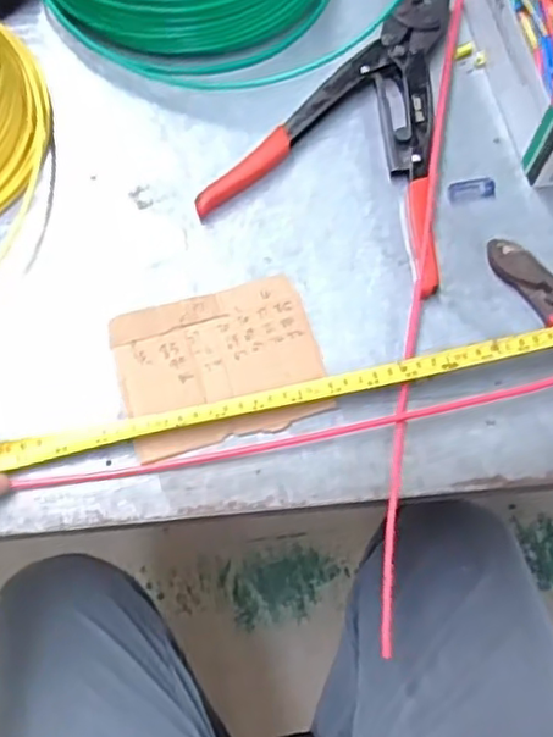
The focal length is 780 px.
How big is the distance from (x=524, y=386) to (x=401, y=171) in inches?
7.04

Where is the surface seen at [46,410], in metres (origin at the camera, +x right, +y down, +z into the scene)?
(-0.150, 0.028, 0.512)

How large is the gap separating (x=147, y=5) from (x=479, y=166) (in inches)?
10.90

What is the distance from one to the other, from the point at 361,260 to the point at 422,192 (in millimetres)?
64

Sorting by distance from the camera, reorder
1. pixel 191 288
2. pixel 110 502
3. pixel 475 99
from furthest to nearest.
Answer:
pixel 475 99, pixel 191 288, pixel 110 502

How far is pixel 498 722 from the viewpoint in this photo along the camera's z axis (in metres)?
0.544

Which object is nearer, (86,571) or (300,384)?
(300,384)

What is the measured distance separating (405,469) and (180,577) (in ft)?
2.121

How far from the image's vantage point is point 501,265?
0.552 meters

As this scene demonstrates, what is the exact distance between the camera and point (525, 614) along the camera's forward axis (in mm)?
602

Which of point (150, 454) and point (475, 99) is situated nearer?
point (150, 454)

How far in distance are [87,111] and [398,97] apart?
233mm

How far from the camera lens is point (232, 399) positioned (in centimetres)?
50.6

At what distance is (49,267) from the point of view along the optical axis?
54.8cm

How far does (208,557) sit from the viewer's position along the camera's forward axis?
108.2 centimetres

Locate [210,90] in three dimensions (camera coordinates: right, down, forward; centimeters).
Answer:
(-5.0, -21.1, 60.7)

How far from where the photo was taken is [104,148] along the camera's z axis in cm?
58.5

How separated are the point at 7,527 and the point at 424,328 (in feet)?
0.987

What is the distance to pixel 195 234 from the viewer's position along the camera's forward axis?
0.561 metres

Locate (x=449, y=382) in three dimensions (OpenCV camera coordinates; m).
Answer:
(0.116, 0.010, 0.527)

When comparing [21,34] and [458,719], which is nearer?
[458,719]

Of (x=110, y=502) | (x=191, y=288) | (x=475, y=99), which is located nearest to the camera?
(x=110, y=502)

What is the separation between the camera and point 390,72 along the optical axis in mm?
605
